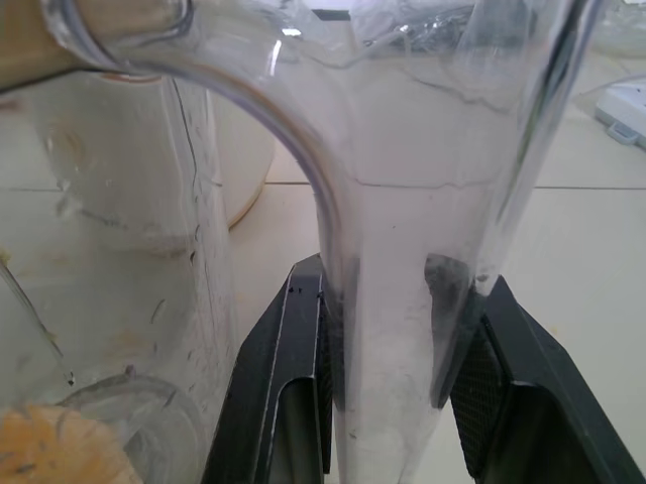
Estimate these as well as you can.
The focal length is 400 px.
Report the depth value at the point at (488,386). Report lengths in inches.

Maybe 2.4 inches.

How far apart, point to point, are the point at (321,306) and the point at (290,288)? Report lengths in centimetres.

Somewhere around 0.6 centimetres.

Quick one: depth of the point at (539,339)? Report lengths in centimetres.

I'd say 6.4 centimetres.

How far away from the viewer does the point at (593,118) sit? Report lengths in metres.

I'd estimate 0.369 metres.

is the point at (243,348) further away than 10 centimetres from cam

no

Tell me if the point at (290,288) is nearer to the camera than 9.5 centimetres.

yes

